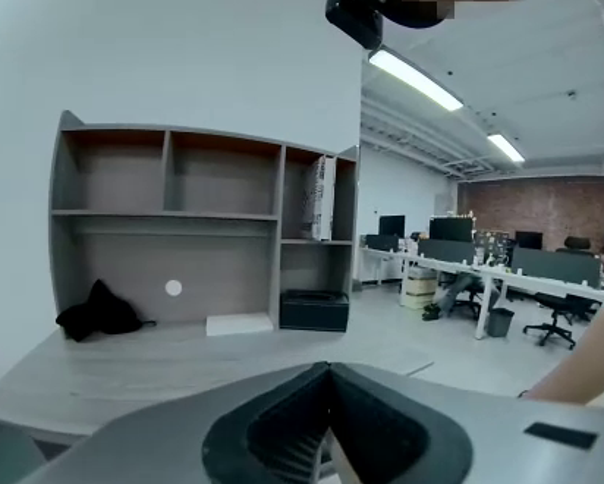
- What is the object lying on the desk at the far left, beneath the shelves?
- A crumpled black fabric item
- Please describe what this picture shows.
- The picture shows an office in which a dark gripper faces a desk with a grey shelving unit, while further desks, monitors and chairs stand in the background on the right.
- Which of the two, the spot at pixel (516, 213) or the hutch shelves at (203, 226), is further from the camera? Return JSON.
- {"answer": "spot at pixel (516, 213)"}
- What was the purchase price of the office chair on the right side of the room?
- The price of the chair cannot be determined from the photo.
